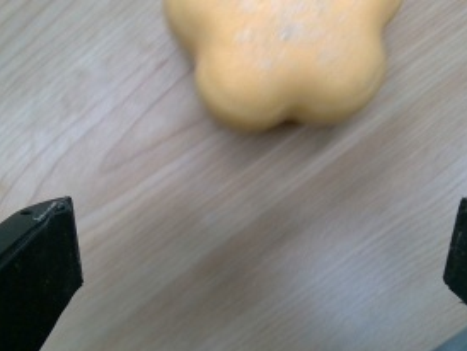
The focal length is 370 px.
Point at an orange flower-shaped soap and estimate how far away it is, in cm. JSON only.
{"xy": [290, 55], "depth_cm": 9.1}
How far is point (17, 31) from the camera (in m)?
0.123
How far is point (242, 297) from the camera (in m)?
0.135
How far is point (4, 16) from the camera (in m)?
0.122
